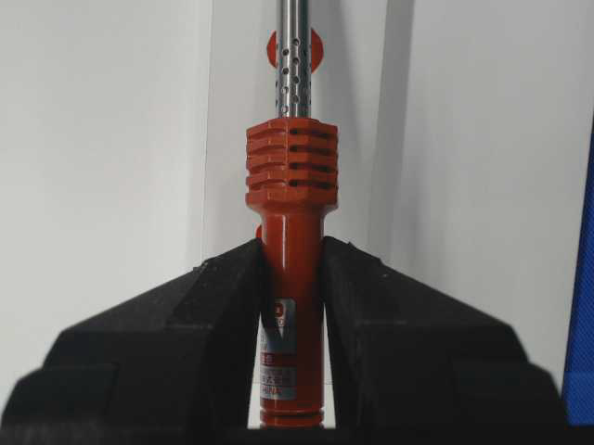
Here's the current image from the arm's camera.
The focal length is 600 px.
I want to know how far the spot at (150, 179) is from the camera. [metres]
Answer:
The spot at (150, 179) sits about 0.210 m away.
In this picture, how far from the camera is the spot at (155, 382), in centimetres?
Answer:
It's roughly 7.1 cm from the lens.
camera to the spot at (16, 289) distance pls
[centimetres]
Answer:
I'd say 21.1 cm.
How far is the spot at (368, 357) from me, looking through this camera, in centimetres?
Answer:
About 7.7 cm.
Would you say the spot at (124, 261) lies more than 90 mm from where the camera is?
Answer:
Yes.
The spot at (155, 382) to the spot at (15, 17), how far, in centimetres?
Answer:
I get 17.3 cm.
